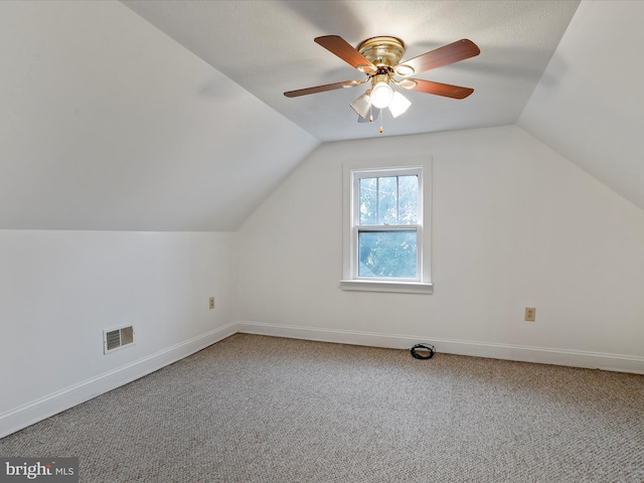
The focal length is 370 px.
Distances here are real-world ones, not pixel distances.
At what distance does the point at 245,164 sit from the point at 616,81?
8.37ft

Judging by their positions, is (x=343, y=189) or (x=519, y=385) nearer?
(x=519, y=385)

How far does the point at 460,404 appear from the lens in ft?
8.04

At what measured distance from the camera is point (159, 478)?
5.60 ft

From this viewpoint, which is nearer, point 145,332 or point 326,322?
point 145,332

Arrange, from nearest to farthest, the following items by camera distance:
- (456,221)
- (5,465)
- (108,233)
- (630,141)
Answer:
(5,465), (630,141), (108,233), (456,221)

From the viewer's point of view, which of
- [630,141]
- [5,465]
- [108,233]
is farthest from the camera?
[108,233]

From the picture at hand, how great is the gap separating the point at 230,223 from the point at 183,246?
2.21ft

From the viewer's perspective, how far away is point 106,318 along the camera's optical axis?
2670mm

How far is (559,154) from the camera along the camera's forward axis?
3.10 meters

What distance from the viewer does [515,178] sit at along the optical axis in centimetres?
325

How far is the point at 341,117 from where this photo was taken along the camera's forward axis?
3.03 meters

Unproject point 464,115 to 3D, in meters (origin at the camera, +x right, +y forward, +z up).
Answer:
(1.17, 3.00, 1.04)

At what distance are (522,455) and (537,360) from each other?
5.10ft

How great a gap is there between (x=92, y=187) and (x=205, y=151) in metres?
0.79

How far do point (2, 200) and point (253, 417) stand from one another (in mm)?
1837

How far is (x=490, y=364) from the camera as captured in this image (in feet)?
10.3

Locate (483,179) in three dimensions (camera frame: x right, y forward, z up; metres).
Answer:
(1.48, 3.35, 0.57)

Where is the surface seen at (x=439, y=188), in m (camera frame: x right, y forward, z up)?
(1.12, 3.48, 0.50)

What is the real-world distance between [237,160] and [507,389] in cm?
274

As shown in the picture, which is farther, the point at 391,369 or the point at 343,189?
the point at 343,189

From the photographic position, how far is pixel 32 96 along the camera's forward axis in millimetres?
1592

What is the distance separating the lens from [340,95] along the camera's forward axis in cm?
256
